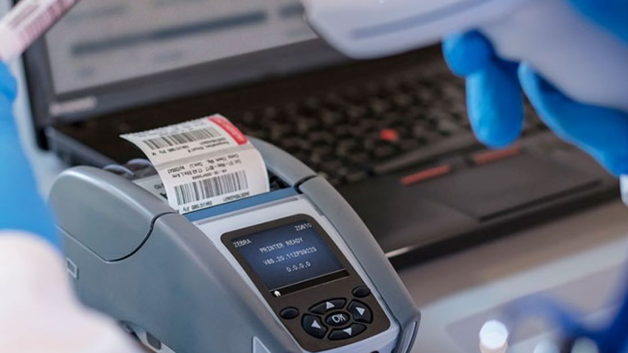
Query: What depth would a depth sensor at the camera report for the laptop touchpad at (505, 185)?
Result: 92.9 centimetres
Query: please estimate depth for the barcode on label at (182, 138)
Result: 77.3 centimetres
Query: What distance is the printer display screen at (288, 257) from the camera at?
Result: 74.3 centimetres
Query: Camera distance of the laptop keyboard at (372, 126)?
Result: 102.5 centimetres
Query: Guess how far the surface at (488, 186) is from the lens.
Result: 92.8 centimetres
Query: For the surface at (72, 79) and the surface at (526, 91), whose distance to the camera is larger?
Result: The surface at (72, 79)
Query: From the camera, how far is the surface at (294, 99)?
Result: 107.2 centimetres
